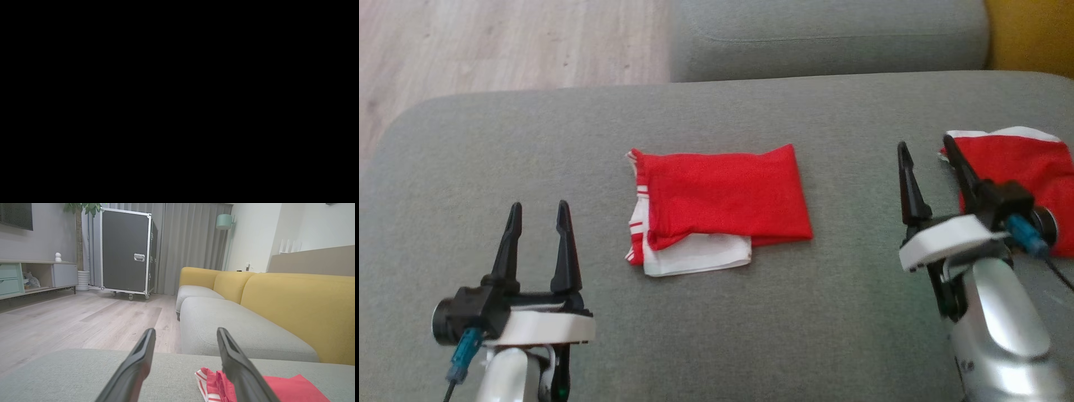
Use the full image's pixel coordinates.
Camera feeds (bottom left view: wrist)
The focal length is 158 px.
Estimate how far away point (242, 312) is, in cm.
106.5
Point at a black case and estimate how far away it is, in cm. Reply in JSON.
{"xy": [125, 249], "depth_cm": 230.3}
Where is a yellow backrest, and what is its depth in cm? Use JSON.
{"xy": [316, 310], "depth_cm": 75.5}
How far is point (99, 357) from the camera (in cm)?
38.3
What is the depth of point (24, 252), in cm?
186.6
